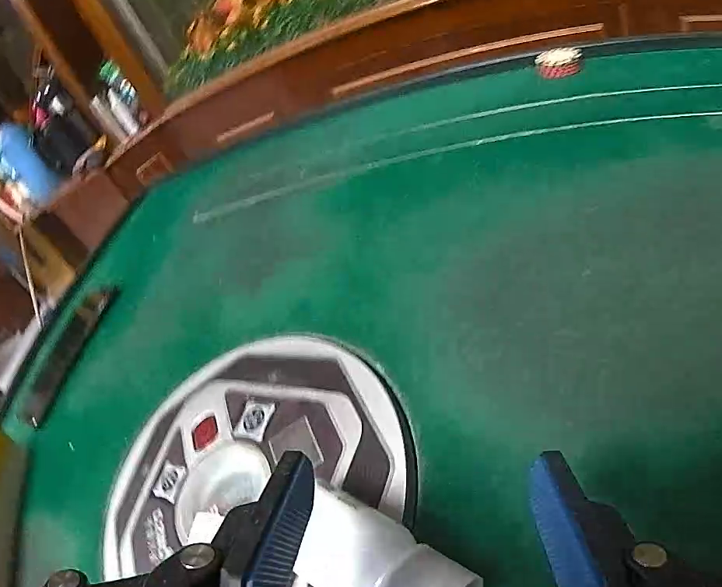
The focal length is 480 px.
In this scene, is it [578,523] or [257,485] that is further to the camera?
[257,485]

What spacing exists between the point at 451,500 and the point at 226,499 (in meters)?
0.108

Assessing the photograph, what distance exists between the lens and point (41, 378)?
0.390 meters

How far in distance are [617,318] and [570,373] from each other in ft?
0.108

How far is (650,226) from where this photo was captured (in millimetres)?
199

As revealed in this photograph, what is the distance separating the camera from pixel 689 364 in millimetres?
146

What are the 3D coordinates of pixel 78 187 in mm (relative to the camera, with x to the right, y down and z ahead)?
(-951, -369, 1378)

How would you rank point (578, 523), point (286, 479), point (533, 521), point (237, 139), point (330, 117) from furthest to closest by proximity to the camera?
point (237, 139)
point (330, 117)
point (533, 521)
point (286, 479)
point (578, 523)

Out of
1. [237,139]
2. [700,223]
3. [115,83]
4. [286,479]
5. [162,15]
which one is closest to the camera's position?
[286,479]

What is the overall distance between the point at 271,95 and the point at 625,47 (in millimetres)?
1015

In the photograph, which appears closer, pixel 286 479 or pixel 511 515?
pixel 286 479

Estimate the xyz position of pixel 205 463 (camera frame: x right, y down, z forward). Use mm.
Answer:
(-82, 84, 225)

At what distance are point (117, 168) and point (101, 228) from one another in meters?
0.297

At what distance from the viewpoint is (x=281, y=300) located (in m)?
0.289

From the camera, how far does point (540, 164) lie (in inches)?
10.60

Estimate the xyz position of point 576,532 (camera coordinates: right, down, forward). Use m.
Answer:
(0.040, 0.045, 0.075)

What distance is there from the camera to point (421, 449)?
0.177 meters

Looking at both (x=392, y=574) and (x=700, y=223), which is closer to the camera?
(x=392, y=574)

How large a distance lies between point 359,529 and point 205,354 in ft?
0.615

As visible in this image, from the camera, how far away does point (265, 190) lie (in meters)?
0.420

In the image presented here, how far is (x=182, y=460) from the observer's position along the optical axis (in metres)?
0.233

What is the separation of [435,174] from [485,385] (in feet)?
0.558

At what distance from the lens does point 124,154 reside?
4.362ft
